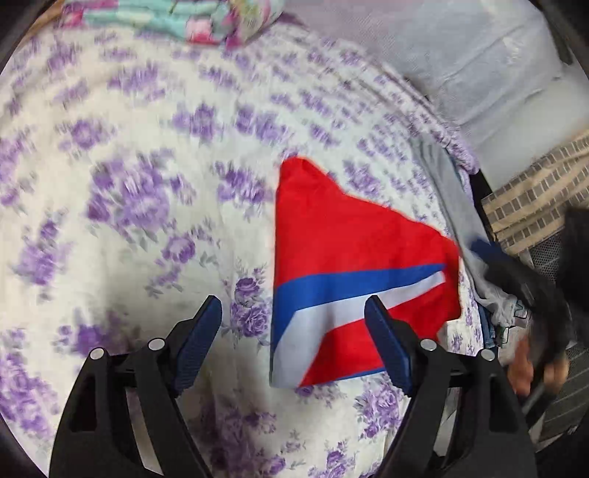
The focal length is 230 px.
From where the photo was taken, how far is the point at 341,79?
47.5 centimetres

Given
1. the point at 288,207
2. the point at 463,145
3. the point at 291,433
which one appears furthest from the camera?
the point at 463,145

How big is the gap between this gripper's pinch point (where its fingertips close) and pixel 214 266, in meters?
0.053

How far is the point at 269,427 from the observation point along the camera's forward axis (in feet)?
0.359

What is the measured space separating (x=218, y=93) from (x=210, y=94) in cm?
1.4

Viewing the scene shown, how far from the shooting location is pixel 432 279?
197mm

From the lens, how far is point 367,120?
44.4cm

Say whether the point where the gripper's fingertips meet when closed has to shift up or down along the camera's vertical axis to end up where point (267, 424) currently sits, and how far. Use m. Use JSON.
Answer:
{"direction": "down", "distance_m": 0.083}

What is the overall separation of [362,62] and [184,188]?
68.7 centimetres

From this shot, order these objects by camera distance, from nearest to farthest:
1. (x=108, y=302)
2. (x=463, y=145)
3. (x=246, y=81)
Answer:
(x=108, y=302), (x=246, y=81), (x=463, y=145)

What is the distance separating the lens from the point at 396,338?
0.077 m

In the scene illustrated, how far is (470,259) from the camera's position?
0.434 meters

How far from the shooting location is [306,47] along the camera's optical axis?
44.4 cm

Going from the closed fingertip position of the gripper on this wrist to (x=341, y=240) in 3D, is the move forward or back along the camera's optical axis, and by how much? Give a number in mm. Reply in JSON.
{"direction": "forward", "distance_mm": 46}

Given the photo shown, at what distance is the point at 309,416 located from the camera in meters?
0.127

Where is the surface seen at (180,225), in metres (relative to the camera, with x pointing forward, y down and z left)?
(0.127, -0.010, 0.068)

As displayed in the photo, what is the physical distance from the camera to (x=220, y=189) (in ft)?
0.539

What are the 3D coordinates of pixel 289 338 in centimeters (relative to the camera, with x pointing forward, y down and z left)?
(13.4, 6.1, 0.1)

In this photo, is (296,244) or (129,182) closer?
(129,182)

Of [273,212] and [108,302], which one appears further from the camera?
[273,212]

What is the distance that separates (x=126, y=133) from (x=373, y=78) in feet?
2.215

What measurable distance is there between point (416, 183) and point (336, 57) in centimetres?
43.3

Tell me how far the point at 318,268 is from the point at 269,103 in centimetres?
22.9

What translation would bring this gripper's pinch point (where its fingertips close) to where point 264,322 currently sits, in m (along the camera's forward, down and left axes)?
(0.016, 0.020, 0.019)

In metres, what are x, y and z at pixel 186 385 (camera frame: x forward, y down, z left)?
(0.063, 0.052, 0.038)

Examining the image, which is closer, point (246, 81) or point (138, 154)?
point (138, 154)

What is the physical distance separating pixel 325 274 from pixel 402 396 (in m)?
0.169
